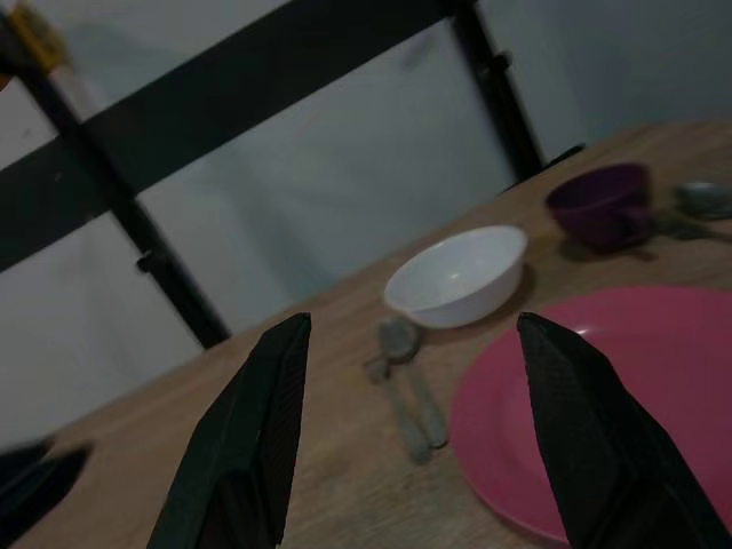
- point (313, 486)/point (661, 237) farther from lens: Point (661, 237)
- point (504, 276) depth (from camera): 15.7 inches
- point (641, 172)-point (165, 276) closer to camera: Point (641, 172)
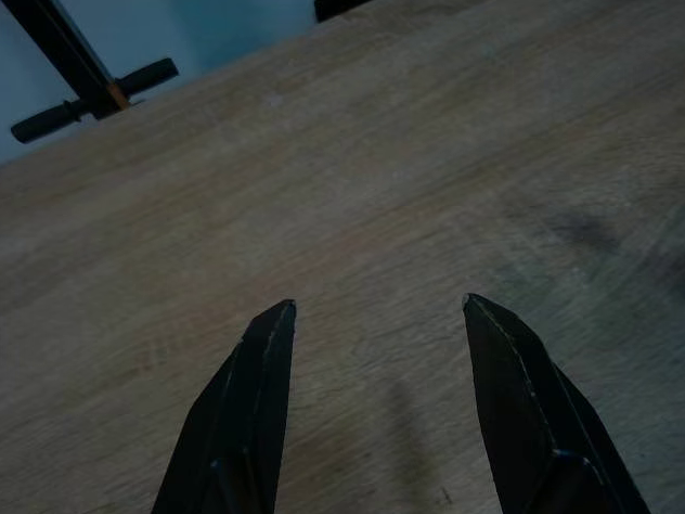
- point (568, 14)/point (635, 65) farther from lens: Point (568, 14)
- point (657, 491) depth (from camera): 6.2 inches
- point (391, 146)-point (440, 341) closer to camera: Point (440, 341)
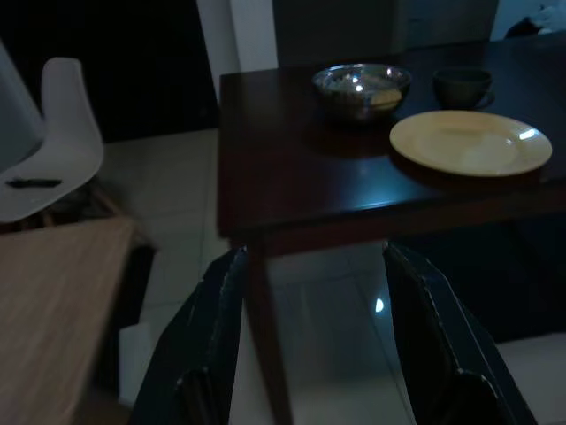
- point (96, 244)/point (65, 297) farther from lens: Point (96, 244)
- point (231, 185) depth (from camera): 19.9 inches
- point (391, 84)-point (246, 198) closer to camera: Point (246, 198)
